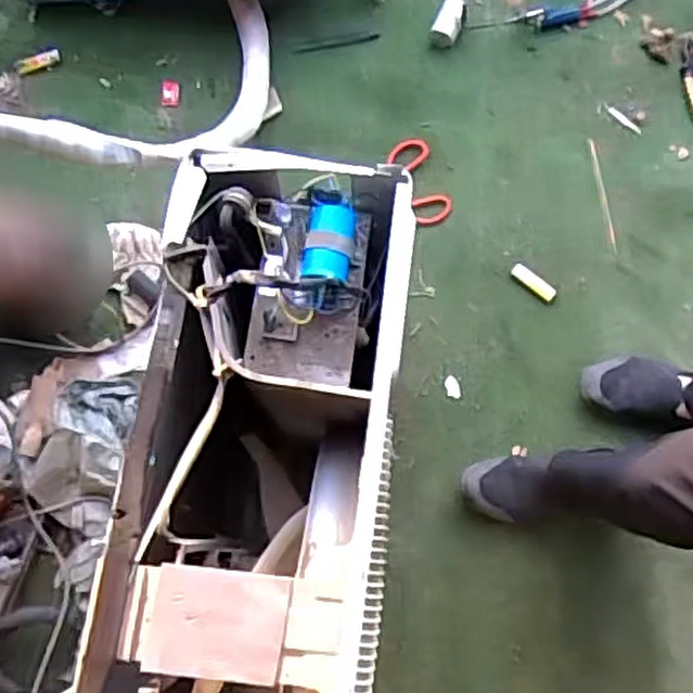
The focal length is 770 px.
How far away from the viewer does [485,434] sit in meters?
1.30

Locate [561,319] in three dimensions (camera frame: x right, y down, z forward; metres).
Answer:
(0.379, -0.049, 1.350)

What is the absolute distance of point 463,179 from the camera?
139.7 centimetres

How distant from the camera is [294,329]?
2.876 ft

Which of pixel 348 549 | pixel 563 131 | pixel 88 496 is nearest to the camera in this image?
pixel 348 549

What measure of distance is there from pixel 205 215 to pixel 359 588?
43.0cm

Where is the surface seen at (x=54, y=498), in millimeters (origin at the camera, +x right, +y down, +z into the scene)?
(-453, 233, 1258)

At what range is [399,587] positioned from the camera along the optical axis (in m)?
1.26

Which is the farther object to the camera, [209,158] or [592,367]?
[592,367]

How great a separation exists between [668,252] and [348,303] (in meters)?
0.77

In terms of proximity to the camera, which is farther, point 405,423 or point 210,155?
point 405,423

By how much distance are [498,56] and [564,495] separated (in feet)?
2.72

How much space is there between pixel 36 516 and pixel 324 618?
702 mm

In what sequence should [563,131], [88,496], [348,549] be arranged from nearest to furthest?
[348,549] < [88,496] < [563,131]

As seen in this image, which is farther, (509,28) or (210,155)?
(509,28)

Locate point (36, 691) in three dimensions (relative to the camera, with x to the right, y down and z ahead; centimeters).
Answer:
(-45.4, 50.3, 121.3)

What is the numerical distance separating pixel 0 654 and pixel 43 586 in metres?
0.10

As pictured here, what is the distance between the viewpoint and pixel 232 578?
2.436ft

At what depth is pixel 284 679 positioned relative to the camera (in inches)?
28.74

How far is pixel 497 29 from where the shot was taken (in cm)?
144.6

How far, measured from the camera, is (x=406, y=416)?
51.77 inches

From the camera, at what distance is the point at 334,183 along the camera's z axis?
93.4 cm

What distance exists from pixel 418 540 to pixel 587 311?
19.33 inches
